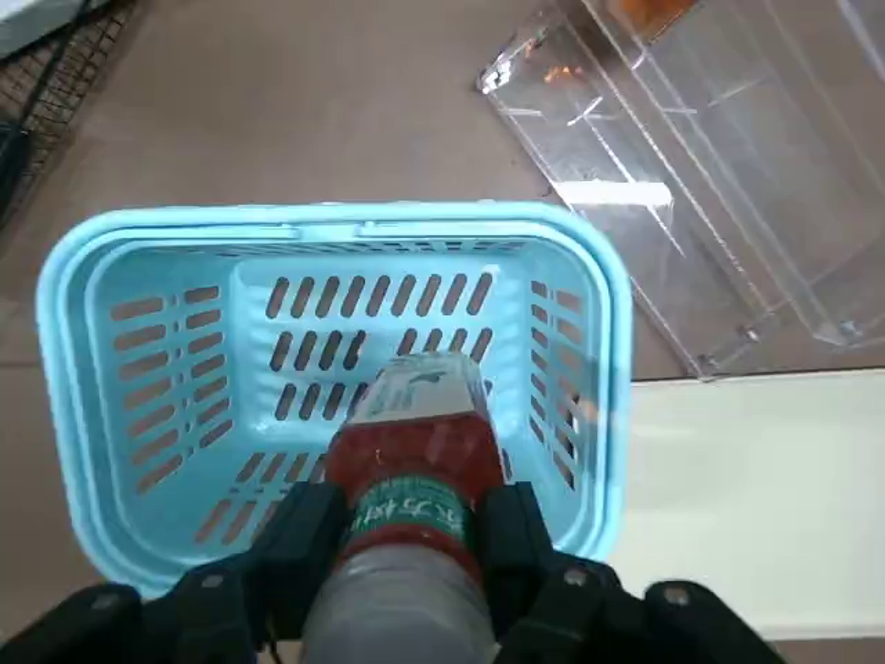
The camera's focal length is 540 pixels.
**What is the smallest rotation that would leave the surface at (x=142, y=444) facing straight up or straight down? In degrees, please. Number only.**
86

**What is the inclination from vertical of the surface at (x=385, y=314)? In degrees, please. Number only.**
90

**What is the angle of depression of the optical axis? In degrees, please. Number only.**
79

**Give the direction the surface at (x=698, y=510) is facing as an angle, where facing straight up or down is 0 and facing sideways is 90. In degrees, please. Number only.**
0

